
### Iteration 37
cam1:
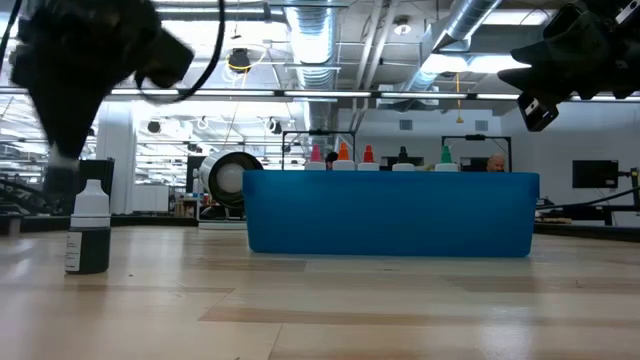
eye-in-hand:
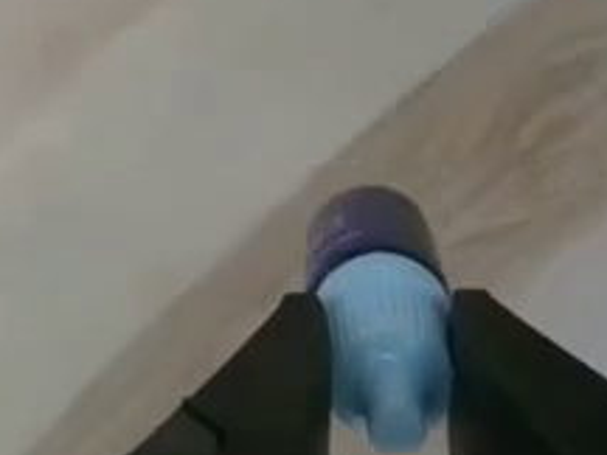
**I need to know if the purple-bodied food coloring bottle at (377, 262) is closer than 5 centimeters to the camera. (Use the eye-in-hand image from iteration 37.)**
no

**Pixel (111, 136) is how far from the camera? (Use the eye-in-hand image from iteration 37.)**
17.1 centimeters


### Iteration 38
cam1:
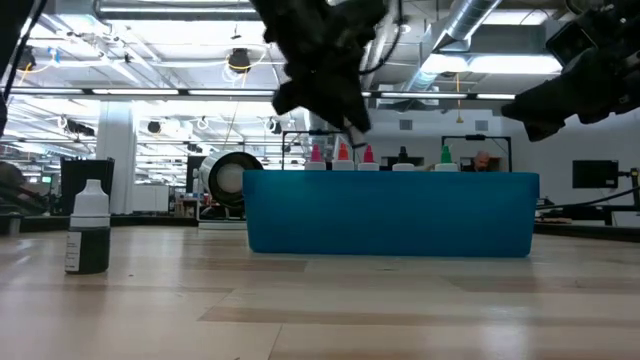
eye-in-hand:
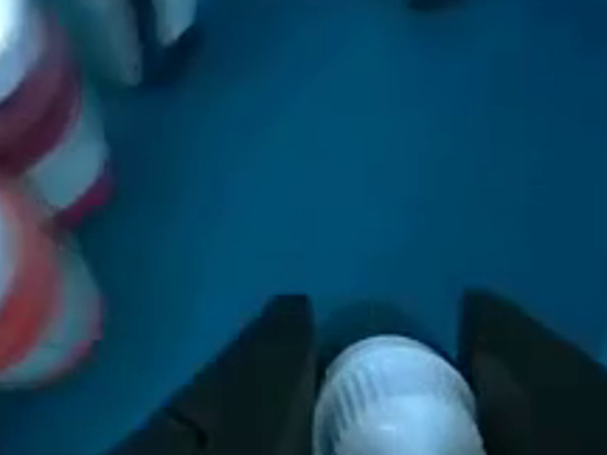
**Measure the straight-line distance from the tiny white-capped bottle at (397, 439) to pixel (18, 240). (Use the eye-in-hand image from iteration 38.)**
7.8 centimeters


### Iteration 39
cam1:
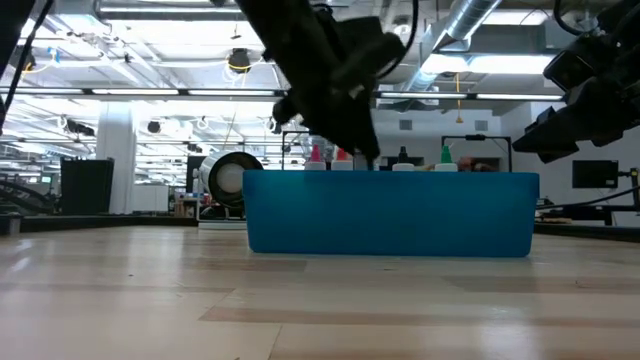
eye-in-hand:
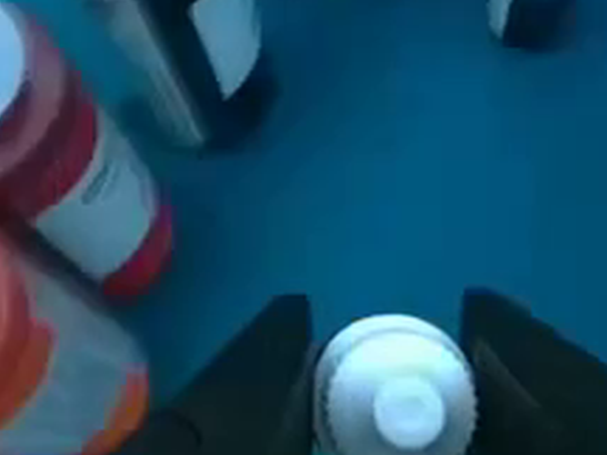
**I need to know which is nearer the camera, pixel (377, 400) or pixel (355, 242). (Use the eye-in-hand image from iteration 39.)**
pixel (377, 400)

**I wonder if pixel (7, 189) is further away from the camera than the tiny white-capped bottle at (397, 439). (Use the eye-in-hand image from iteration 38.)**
yes

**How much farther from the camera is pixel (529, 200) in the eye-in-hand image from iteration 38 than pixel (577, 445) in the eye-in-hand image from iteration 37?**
17.1 centimeters

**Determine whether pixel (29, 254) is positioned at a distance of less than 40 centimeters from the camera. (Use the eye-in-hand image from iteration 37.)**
yes

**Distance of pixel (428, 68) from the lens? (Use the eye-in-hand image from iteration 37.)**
16.7 centimeters

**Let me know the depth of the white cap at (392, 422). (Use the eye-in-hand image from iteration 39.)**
9.2 centimeters

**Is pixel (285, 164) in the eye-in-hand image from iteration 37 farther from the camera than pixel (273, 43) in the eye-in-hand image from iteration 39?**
no

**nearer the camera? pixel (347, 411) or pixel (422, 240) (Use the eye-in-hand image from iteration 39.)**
pixel (347, 411)

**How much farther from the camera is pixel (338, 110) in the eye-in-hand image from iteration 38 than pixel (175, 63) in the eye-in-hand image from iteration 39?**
6.0 centimeters

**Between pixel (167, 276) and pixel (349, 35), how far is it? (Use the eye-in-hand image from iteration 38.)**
8.1 centimeters

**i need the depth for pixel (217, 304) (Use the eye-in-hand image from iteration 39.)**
20.8 centimeters

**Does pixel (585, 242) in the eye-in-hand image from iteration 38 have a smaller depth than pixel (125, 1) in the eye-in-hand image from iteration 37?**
no

